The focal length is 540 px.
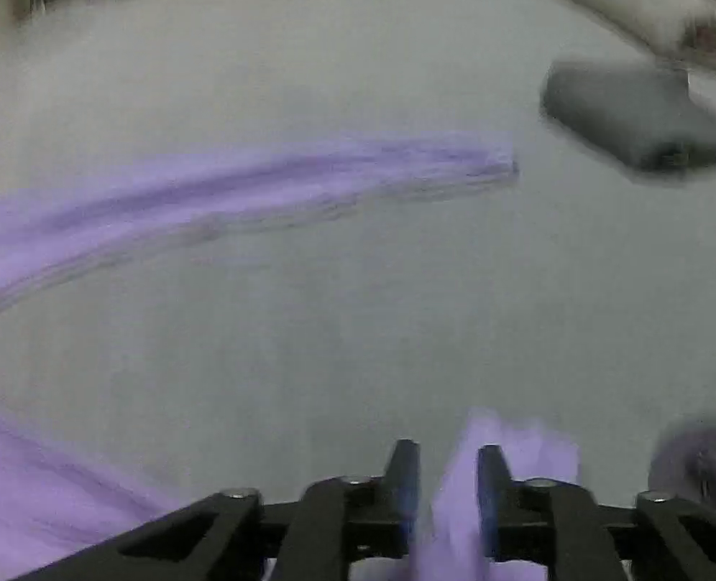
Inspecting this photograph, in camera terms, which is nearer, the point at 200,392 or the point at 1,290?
the point at 200,392

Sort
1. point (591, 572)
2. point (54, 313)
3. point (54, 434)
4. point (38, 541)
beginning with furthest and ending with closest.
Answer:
point (54, 313) > point (54, 434) > point (38, 541) > point (591, 572)

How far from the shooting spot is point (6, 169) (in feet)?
1.857

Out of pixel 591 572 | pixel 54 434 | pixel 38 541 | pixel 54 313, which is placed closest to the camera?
pixel 591 572

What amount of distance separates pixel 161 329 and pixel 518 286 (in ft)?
0.802

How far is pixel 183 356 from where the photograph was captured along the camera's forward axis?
0.306 meters

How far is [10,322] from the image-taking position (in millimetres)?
331

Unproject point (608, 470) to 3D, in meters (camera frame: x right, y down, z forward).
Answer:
(0.120, 0.088, 0.229)

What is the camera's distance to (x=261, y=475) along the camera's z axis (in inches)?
9.42

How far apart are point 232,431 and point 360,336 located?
101 millimetres

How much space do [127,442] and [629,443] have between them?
263mm

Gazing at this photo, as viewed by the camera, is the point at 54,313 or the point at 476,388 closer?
the point at 476,388

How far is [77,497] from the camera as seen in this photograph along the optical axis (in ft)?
0.723

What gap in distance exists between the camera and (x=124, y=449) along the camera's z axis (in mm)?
248

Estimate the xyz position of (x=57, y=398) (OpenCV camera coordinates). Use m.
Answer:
(-0.180, 0.059, 0.274)

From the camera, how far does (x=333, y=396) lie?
283 mm

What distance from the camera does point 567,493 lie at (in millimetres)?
88

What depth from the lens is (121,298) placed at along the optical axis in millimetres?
354

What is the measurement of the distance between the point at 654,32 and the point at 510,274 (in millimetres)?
717

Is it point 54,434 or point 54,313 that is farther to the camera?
point 54,313

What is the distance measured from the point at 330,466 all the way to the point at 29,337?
233 mm

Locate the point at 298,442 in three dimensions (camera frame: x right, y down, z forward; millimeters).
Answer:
(-31, 74, 256)

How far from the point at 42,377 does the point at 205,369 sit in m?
0.110
